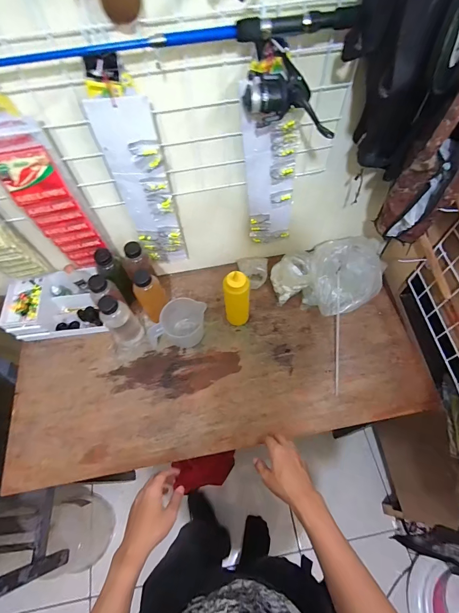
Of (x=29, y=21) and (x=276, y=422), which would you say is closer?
(x=29, y=21)

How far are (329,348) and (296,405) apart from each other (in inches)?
6.47

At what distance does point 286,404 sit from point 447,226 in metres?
0.554

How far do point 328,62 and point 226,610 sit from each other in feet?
2.649

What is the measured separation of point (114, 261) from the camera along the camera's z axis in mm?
755

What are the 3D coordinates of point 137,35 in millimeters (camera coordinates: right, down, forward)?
(-126, -370, 432)

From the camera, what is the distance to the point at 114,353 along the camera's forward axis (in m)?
0.812

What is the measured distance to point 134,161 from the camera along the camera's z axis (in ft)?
1.825

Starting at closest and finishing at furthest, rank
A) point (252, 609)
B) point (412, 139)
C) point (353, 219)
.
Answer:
point (252, 609), point (412, 139), point (353, 219)

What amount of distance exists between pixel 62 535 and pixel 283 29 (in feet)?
5.128

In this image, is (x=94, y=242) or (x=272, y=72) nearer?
(x=272, y=72)

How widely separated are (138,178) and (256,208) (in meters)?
0.276

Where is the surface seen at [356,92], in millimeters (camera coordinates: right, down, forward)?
(223, -375, 554)

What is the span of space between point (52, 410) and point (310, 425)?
0.614 meters

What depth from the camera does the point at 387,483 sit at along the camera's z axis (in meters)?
1.246

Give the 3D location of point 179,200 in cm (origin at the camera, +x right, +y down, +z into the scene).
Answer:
(-11.1, -23.5, 69.8)

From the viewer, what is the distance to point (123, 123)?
50.3 centimetres

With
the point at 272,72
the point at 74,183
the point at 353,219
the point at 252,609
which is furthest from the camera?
the point at 353,219

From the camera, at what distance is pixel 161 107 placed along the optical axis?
0.525 m

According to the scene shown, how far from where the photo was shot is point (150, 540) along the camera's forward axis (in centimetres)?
49.3

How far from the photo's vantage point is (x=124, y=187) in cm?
62.0

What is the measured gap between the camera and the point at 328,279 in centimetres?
81.5
